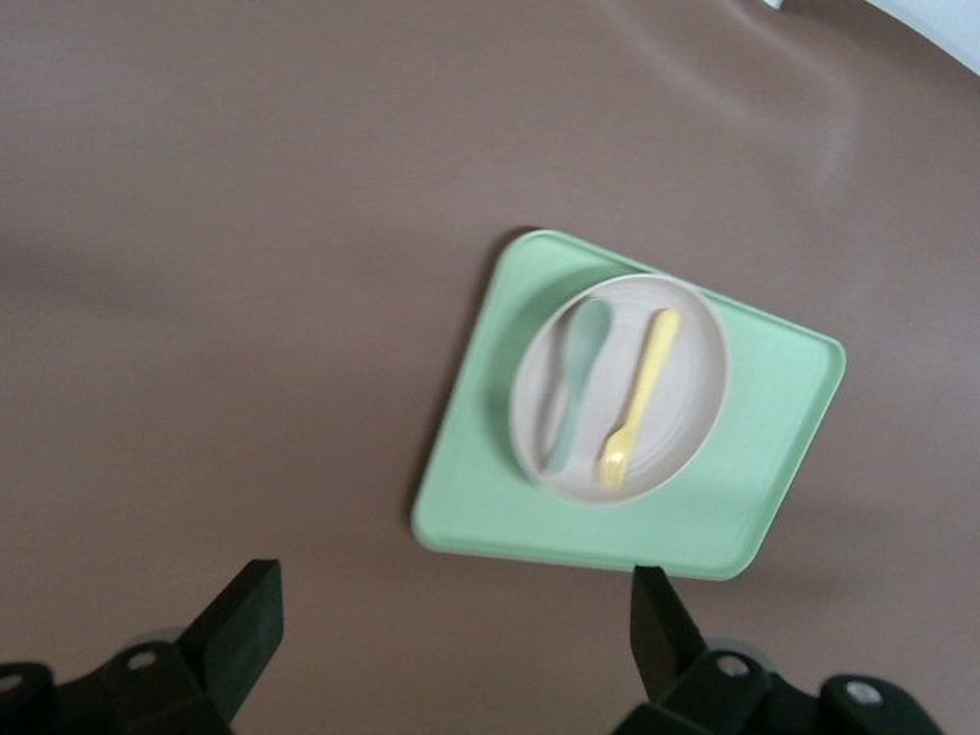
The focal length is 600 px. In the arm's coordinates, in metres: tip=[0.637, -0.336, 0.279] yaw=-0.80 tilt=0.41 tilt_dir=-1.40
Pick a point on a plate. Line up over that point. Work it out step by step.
Plate: at (694, 349)
Where the gripper would land: (346, 351)
Error right in the picture ≈ 0.279 m
Error up in the picture ≈ -0.024 m
Picture right, in the arm's axes = (cos(yaw), sin(yaw)) = (cos(-0.80), sin(-0.80)) = (0.697, -0.717)
Picture up, in the arm's axes = (-sin(yaw), cos(yaw)) = (0.717, 0.697)
Move = error right × picture right + error up × picture up = 0.279 × (0.697, -0.717) + (-0.024) × (0.717, 0.697) = (0.177, -0.217) m
Target = tip + move = (0.637, -0.336) + (0.177, -0.217) = (0.814, -0.553) m
Length of the move = √(0.177² + (-0.217)²) = 0.280 m
Lined up before moving (within 0.02 m)? 0.280 ≥ 0.02, so no
